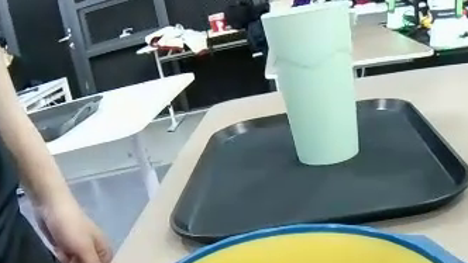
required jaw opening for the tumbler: 8 centimetres.
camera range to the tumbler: 48 centimetres.
